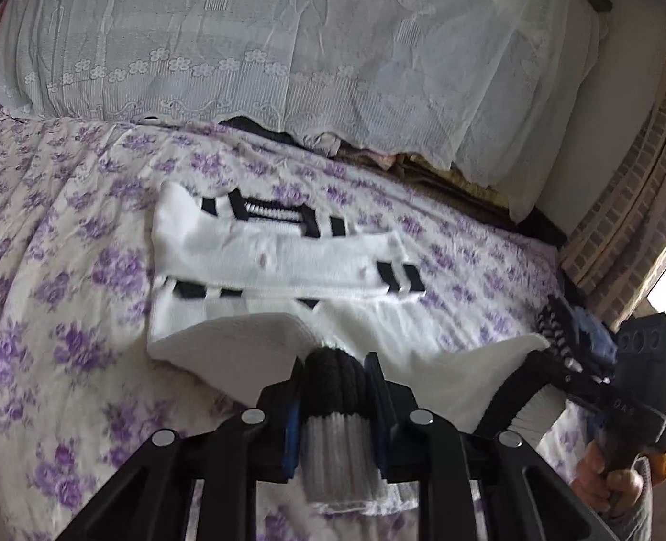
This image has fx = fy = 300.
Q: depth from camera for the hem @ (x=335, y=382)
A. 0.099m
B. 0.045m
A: A
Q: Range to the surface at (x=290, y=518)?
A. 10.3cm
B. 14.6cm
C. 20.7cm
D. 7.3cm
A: B
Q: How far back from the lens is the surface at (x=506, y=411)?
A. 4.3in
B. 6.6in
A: B
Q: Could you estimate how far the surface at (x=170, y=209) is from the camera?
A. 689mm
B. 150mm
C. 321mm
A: C
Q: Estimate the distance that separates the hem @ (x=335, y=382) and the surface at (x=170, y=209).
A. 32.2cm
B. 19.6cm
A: A
